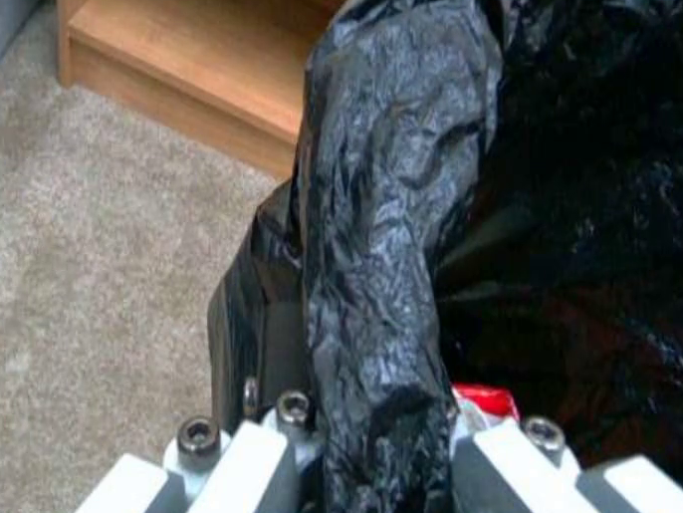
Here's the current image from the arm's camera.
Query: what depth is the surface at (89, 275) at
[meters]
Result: The surface at (89, 275) sits about 0.469 m away.
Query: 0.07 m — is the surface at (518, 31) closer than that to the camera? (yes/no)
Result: No.
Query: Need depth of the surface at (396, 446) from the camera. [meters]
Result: I'd say 0.091 m.
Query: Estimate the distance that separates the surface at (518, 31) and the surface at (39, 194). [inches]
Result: I get 20.0 in.
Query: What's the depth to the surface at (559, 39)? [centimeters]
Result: Estimated at 16.6 cm.
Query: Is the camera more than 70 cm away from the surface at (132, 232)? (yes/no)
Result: No.
